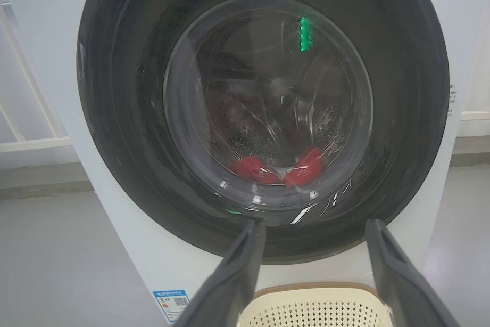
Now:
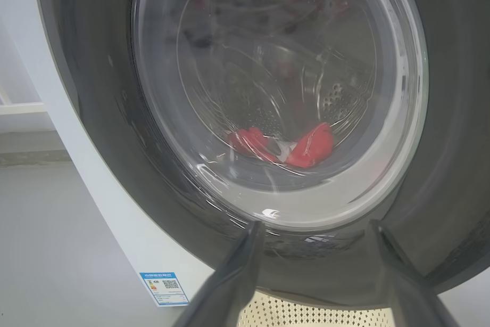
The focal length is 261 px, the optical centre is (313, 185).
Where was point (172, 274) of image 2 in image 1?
[183, 291]
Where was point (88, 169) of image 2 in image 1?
[110, 196]
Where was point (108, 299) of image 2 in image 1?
[121, 319]
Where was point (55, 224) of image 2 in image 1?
[68, 251]
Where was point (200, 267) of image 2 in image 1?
hidden
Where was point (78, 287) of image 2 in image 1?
[92, 310]
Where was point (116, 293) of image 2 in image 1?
[128, 313]
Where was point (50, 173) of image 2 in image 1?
[62, 203]
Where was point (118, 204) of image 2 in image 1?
[135, 227]
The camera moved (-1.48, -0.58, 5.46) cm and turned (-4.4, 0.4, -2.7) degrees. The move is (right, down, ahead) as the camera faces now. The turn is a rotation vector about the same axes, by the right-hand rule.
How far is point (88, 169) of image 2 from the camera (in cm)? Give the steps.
Same point in image 1: (110, 196)
Lens distortion: too large to triangulate
Depth by eye ≈ 36.6 cm
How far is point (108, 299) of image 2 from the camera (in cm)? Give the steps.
Same point in image 1: (121, 319)
Lens distortion: too large to triangulate
Depth by eye ≈ 60.9 cm
